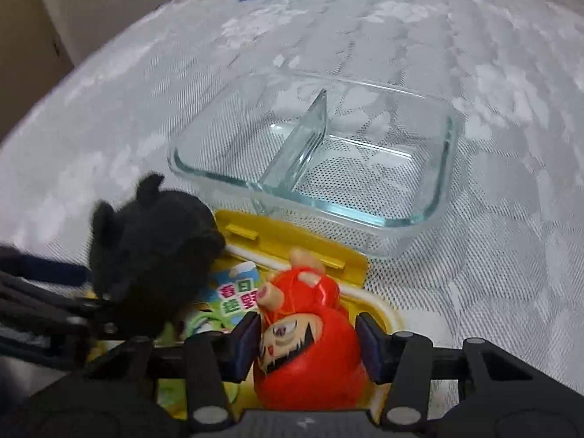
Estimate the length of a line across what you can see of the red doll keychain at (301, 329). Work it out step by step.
Physical span ≈ 3.5 cm
Edge pixels: (263, 329), (353, 329)
Span in pixels = 353 - 263 = 90 px
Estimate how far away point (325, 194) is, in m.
0.254
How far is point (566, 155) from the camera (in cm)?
26.0
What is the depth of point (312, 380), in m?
0.108
